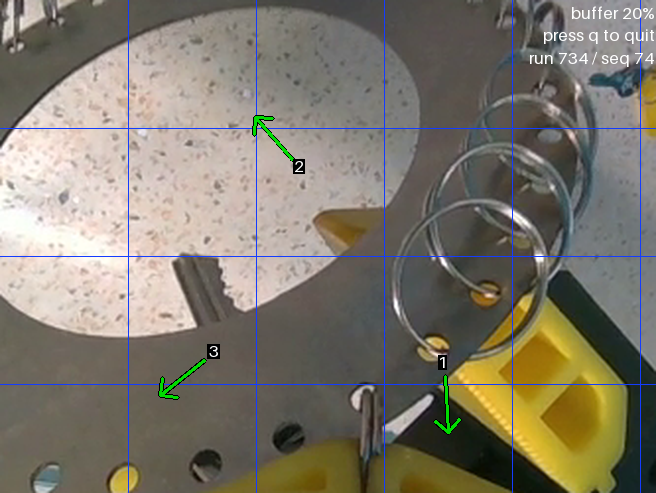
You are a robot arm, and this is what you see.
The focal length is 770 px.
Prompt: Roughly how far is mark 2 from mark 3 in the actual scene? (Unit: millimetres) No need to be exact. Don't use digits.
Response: One hundred seventy-nine millimetres

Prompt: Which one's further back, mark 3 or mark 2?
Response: Mark 2

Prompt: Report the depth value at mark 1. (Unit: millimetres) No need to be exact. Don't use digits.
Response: One hundred eighty-four millimetres

